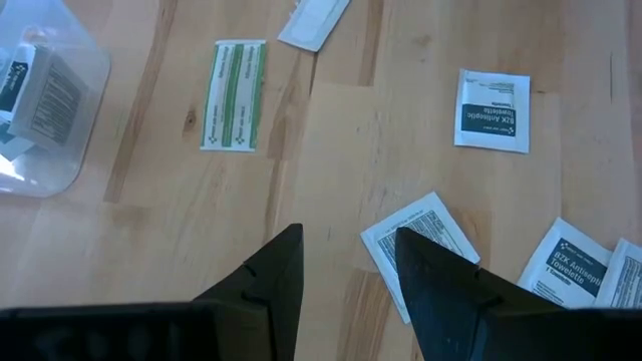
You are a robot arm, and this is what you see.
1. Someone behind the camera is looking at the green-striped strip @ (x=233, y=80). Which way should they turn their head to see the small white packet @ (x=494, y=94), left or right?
right
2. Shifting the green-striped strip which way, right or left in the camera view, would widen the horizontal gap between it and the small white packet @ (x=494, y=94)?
left
